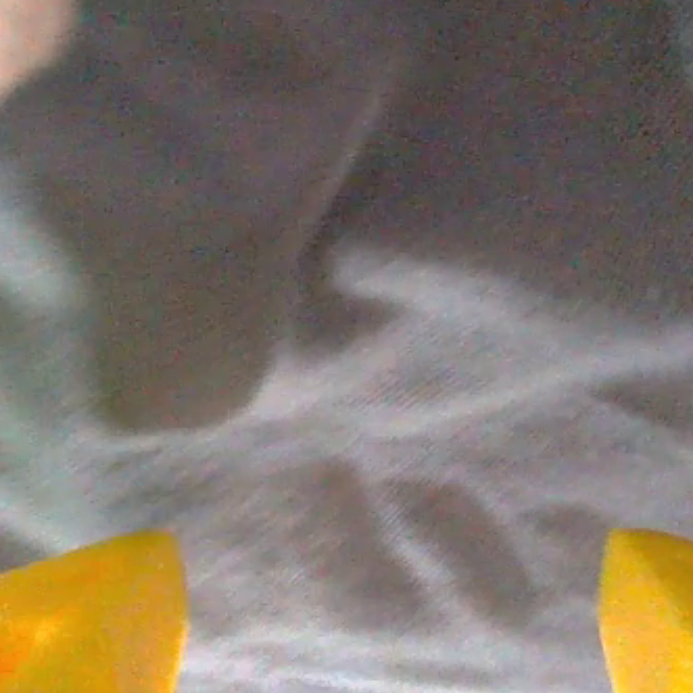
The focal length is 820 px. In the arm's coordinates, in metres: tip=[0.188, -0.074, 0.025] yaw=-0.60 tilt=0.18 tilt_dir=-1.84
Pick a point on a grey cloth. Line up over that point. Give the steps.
Grey cloth: at (575, 270)
Going straight down, the gripper lands at: (382, 455)
Gap right in the picture ≈ 0.021 m
Gap up in the picture ≈ 0.029 m
Picture right, in the arm's axes = (cos(yaw), sin(yaw)) = (cos(-0.60), sin(-0.60)) = (0.825, -0.565)
Picture up, in the arm's axes = (-sin(yaw), cos(yaw)) = (0.565, 0.825)
Move = gap right × picture right + gap up × picture up = 0.021 × (0.825, -0.565) + 0.029 × (0.565, 0.825) = (0.034, 0.012) m
New position = tip + move = (0.188, -0.074) + (0.034, 0.012) = (0.222, -0.062) m
Distance to move = √(0.034² + 0.012²) = 0.036 m
Already lined up (within 0.02 m)? 0.036 ≥ 0.02, so no
